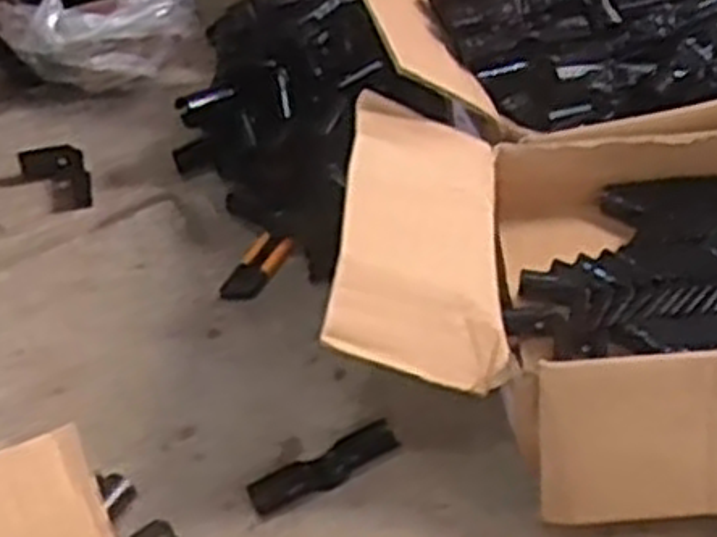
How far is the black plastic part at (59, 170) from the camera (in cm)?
107.0
